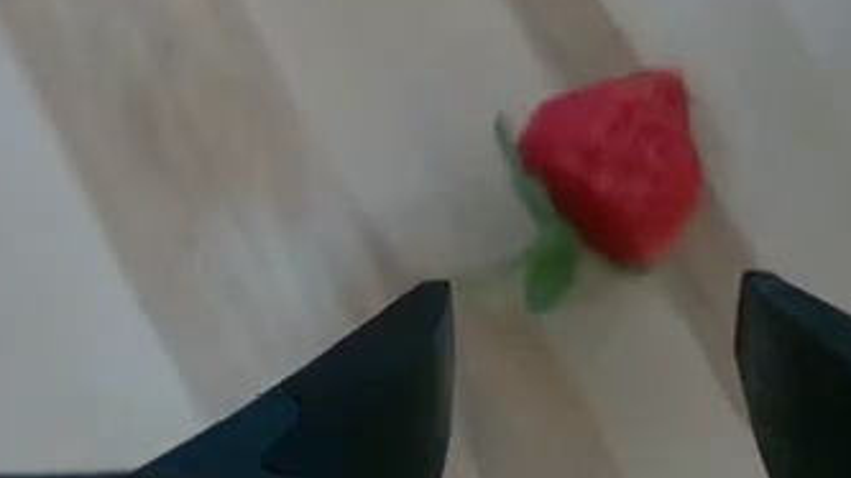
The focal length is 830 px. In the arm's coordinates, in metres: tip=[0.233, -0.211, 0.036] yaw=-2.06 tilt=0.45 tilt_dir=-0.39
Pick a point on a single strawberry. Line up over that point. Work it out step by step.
Single strawberry: pixel (614, 167)
Going straight down, the gripper lands at: (581, 293)
Gap right in the image ~ 0.005 m
Gap up in the image ~ 0.021 m
Image right, in the arm's axes = (cos(yaw), sin(yaw)) = (cos(-2.06), sin(-2.06)) = (-0.470, -0.883)
Image up, in the arm's axes = (-sin(yaw), cos(yaw)) = (0.883, -0.470)
Move = gap right * image right + gap up * image up = 0.005 * (-0.470, -0.883) + 0.021 * (0.883, -0.470) = (0.016, -0.014) m
Goal = tip + move = (0.233, -0.211) + (0.016, -0.014) = (0.249, -0.225) m
Distance to move = sqrt(0.016**2 + (-0.014)**2) = 0.021 m
Already lined up (within 0.02 m)? 0.021 >= 0.02, so no
